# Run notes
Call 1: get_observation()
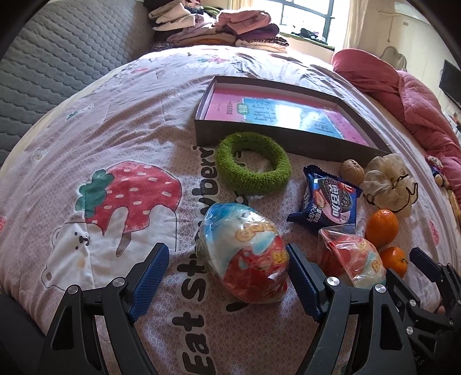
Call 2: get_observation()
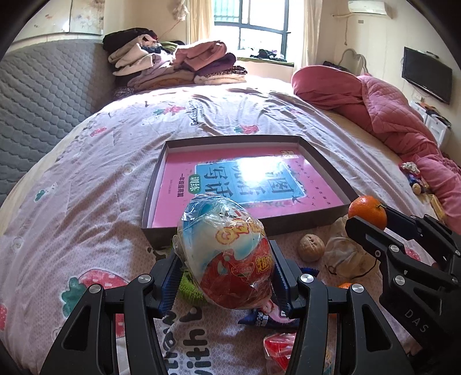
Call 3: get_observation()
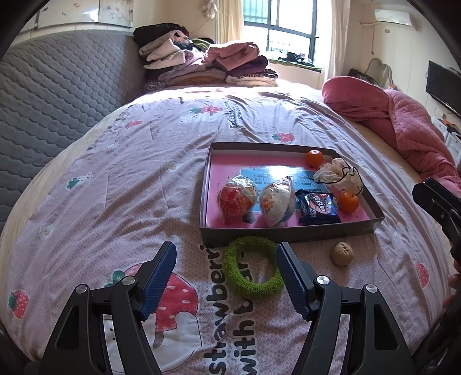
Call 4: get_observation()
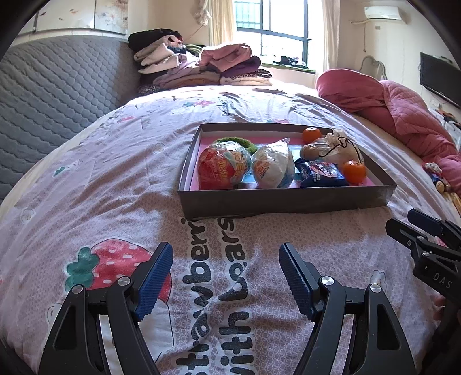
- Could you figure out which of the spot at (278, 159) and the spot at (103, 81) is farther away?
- The spot at (103, 81)
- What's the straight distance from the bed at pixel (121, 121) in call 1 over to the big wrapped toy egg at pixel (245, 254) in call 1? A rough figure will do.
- Approx. 28cm
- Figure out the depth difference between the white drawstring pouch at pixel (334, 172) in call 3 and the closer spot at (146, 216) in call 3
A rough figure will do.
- Approx. 4cm
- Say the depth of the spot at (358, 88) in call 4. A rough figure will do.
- Approx. 57cm
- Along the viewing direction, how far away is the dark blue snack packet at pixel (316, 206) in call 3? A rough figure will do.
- Approx. 24cm
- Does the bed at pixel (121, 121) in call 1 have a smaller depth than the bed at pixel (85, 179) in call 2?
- Yes
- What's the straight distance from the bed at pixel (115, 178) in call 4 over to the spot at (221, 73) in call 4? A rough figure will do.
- Approx. 113cm
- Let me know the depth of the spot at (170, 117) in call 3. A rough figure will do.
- Approx. 53cm
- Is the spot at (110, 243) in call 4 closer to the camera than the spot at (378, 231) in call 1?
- No
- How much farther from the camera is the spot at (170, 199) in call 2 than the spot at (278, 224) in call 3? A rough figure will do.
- 4cm
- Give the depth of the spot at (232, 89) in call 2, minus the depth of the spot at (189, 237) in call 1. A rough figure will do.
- 62cm
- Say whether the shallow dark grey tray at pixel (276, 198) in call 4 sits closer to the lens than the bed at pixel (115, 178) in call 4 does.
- Yes
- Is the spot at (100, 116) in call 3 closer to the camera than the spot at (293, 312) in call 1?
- No
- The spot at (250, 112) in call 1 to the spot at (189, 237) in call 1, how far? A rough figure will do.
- Approx. 22cm
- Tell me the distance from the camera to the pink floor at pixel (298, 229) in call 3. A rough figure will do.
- Approx. 21cm
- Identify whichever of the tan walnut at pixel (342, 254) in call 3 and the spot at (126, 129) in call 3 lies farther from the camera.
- The spot at (126, 129) in call 3
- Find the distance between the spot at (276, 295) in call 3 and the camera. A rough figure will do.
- Approx. 17cm
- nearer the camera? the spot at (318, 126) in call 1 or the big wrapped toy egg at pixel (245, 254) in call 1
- The big wrapped toy egg at pixel (245, 254) in call 1
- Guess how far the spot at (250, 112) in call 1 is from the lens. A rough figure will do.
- Approx. 26cm
